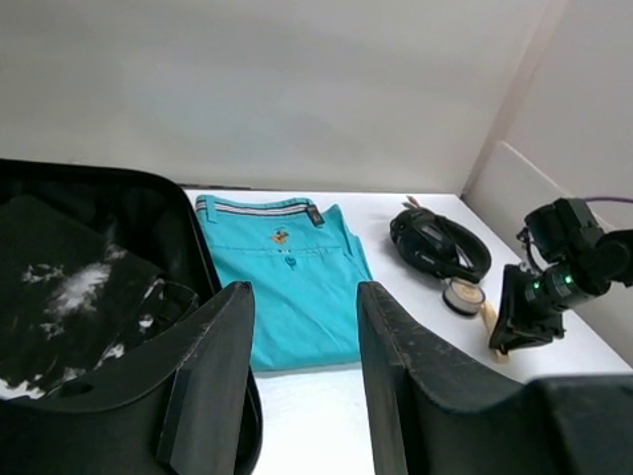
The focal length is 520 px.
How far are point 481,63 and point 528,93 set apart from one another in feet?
0.45

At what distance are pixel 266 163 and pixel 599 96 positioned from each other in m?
0.60

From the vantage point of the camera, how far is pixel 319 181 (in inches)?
38.61

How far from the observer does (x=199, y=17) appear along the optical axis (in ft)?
2.32

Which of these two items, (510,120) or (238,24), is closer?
(238,24)

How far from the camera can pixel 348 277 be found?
0.74m

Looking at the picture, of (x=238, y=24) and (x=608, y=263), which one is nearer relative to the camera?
(x=608, y=263)

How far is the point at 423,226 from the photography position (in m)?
0.85

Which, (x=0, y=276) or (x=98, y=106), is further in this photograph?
(x=98, y=106)

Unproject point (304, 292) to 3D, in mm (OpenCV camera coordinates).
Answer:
(-16, 73, 688)

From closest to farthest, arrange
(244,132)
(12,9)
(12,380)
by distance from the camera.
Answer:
(12,380), (12,9), (244,132)

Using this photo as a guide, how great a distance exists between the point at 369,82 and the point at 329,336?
47.0 cm

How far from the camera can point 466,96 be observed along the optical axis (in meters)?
1.01

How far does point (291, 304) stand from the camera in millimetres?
658

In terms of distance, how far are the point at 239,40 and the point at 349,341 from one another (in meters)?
0.46

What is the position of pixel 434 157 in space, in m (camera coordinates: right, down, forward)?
(0.245, -0.166, 1.071)

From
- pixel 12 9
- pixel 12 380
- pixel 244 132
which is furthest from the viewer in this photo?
pixel 244 132

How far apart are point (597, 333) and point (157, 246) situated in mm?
764

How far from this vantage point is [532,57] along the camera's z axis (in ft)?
3.33

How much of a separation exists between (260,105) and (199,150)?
0.12 m

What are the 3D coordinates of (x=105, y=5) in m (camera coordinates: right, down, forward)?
(-0.266, -0.292, 0.651)

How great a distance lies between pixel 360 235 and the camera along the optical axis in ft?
2.93

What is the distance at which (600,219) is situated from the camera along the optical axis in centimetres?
91.5
